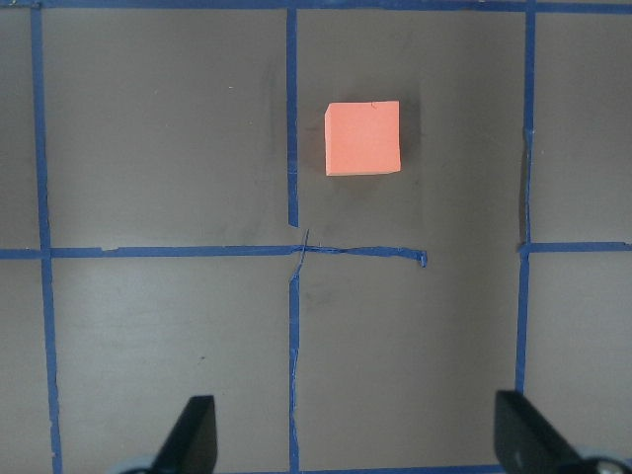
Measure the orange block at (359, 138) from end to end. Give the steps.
True span ≈ 6.3 cm
Opposite edges: (326, 139), (398, 137)
Apparent span = sqrt((398 - 326)^2 + (139 - 137)^2) = 72 px
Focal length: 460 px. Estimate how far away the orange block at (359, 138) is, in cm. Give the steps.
Depth = focal length * true span / apparent span = 460 * 6.3 / 72 = 40.2 cm
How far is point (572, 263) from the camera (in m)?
0.476
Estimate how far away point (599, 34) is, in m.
0.454
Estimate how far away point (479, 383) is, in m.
0.485
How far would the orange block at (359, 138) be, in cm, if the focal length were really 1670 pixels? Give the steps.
Depth = focal length * true span / apparent span = 1670 * 6.3 / 72 = 146.1 cm
